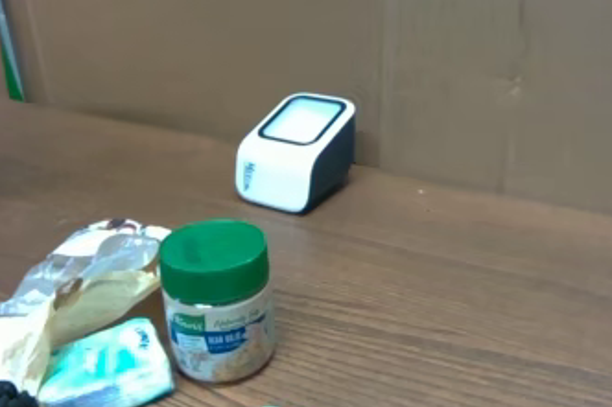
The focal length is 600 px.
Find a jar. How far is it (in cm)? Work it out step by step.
Position in the image: (214, 266)
Endpoints: (208, 221), (227, 380)
Apparent span = √((227 − 208)² + (380 − 221)²) = 160 px
Real span ≈ 9.9 cm
Distance = focal length × real span ÷ apparent span = 600 × 9.9 ÷ 160 = 37.1 cm
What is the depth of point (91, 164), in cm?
72.0
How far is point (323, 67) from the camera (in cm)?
69.9
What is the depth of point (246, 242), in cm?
36.6
